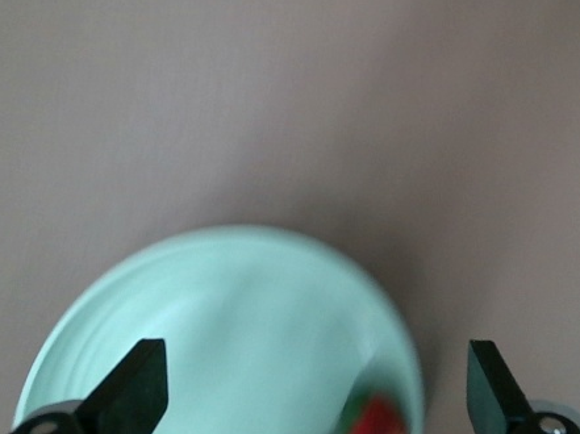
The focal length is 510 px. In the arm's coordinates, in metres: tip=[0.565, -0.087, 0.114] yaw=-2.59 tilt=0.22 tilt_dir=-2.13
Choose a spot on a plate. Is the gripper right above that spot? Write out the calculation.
Plate: at (216, 325)
Spot straight below the gripper: (292, 276)
Gap right in the picture ≈ -0.041 m
Gap up in the picture ≈ -0.024 m
Picture right, in the arm's axes = (cos(yaw), sin(yaw)) = (cos(-2.59), sin(-2.59)) = (-0.852, -0.524)
Picture up, in the arm's axes = (-sin(yaw), cos(yaw)) = (0.524, -0.852)
Move = gap right × picture right + gap up × picture up = -0.041 × (-0.852, -0.524) + (-0.024) × (0.524, -0.852) = (0.022, 0.042) m
Target = tip + move = (0.565, -0.087) + (0.022, 0.042) = (0.587, -0.045) m
Length of the move = √(0.022² + 0.042²) = 0.047 m
Lined up (within 0.02 m)? 0.047 ≥ 0.02, so no
